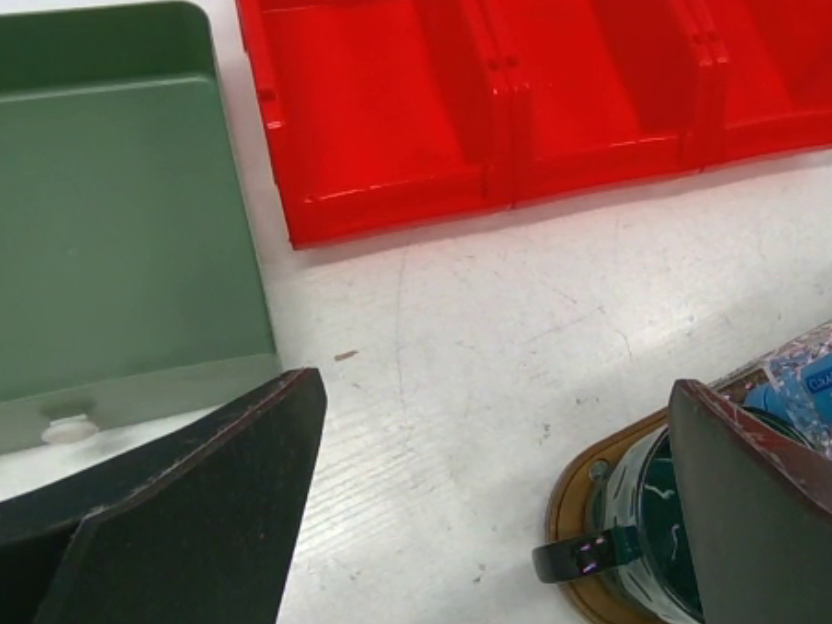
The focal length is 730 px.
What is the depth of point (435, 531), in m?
0.360
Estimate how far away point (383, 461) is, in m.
0.366
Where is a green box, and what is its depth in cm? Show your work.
Position in the image: (98, 289)
Edge pixels: (73, 11), (106, 426)
Span in pixels = sqrt((106 - 73)^2 + (426 - 11)^2) = 416 px
Physical span ≈ 20.4 cm
Depth = focal length * physical span / span in pixels = 730 * 20.4 / 416 = 35.8 cm
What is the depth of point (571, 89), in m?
0.463
